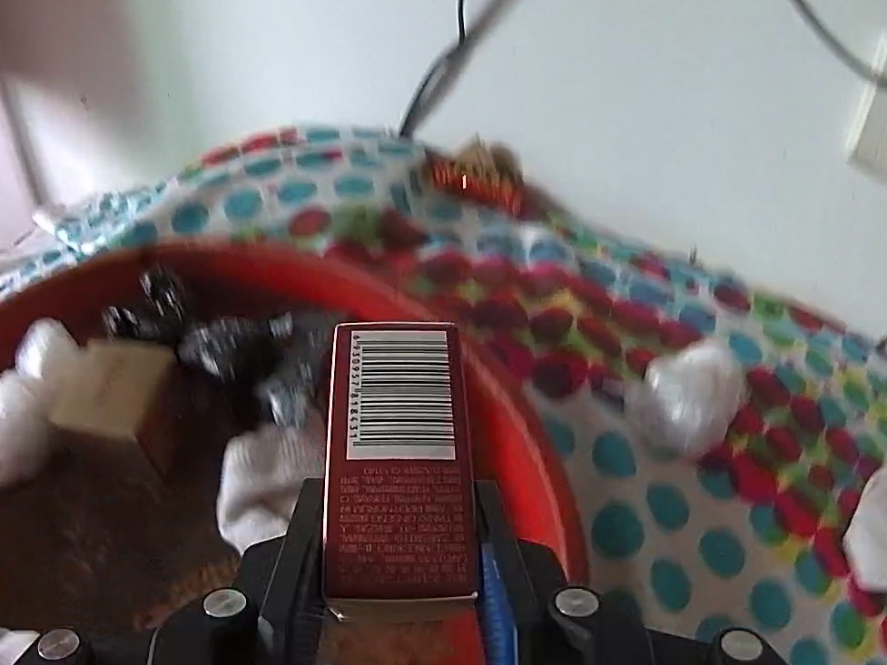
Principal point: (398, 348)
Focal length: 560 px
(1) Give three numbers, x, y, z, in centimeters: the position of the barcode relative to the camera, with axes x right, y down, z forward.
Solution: (0.1, 1.2, 10.9)
